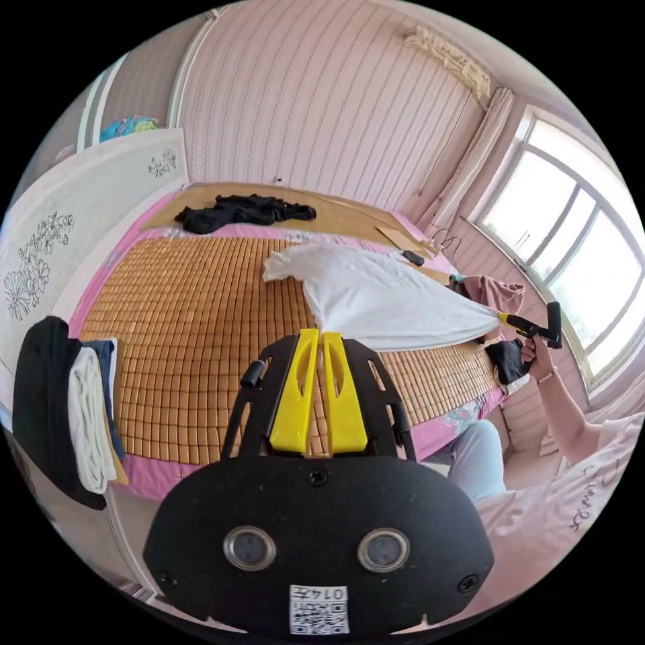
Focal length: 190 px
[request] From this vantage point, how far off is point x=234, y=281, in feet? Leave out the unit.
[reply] 2.1
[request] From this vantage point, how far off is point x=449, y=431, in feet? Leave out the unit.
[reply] 1.8
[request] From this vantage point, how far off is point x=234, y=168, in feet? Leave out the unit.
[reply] 4.0
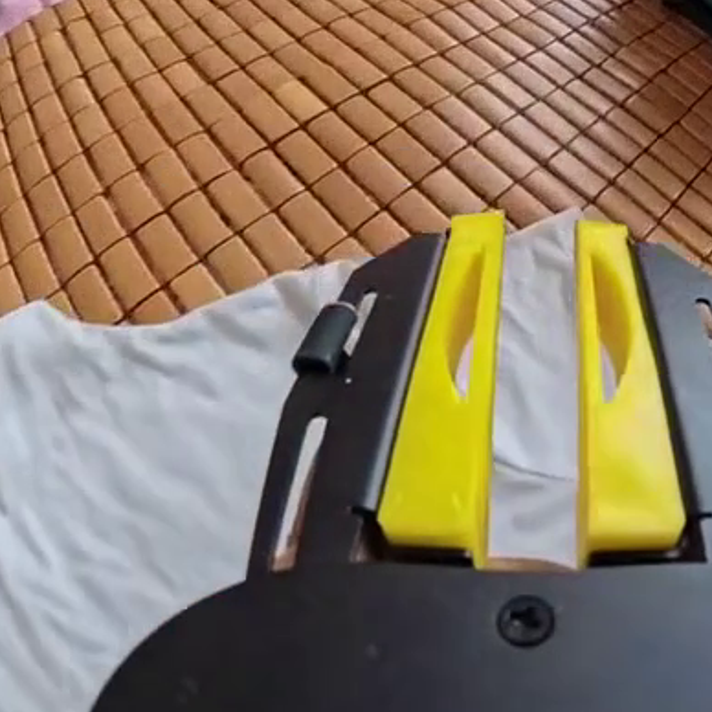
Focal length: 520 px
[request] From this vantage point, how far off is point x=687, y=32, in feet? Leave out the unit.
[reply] 1.2
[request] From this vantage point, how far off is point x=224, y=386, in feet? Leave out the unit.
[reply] 0.9
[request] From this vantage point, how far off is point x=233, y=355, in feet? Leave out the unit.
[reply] 0.9
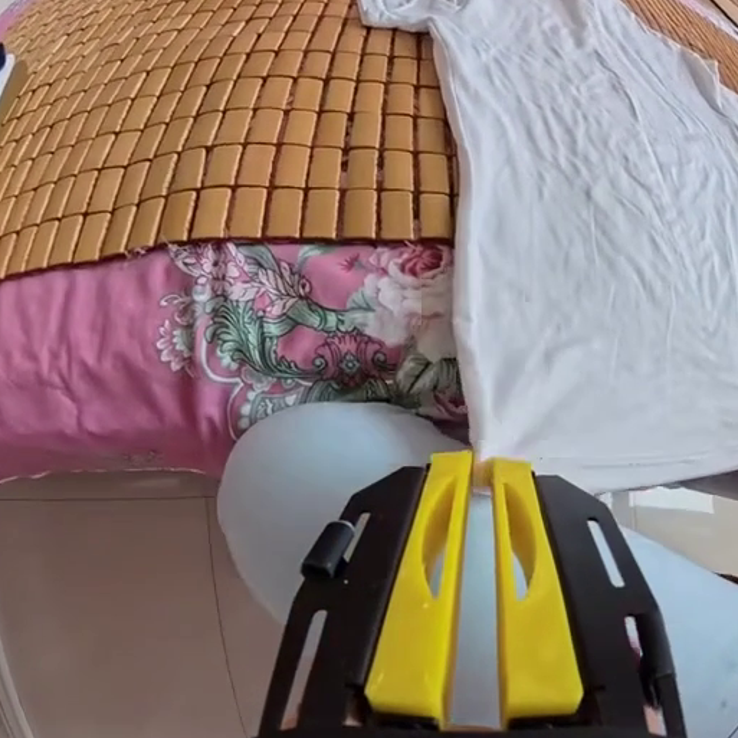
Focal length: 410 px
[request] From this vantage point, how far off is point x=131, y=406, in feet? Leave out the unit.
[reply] 0.9
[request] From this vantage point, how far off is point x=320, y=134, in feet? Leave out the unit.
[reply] 1.0
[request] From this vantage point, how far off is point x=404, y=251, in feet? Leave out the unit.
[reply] 0.9
